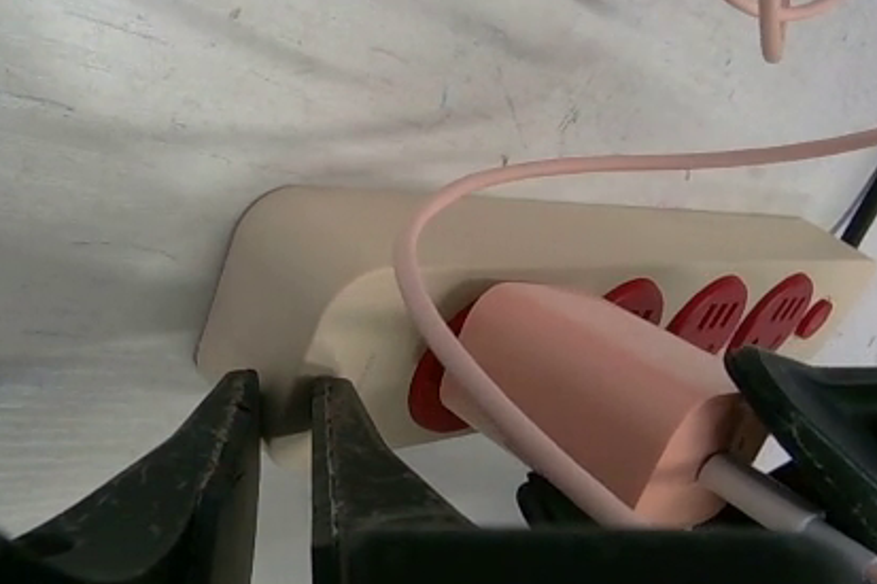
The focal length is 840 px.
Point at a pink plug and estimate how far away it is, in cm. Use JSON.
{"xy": [629, 400], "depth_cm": 13.9}
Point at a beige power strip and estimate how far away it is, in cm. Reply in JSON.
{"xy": [308, 302], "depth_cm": 14.3}
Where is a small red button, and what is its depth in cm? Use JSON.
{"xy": [818, 313], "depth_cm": 26.9}
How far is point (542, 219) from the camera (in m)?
0.191
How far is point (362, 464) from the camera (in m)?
0.100
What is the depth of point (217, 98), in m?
0.136
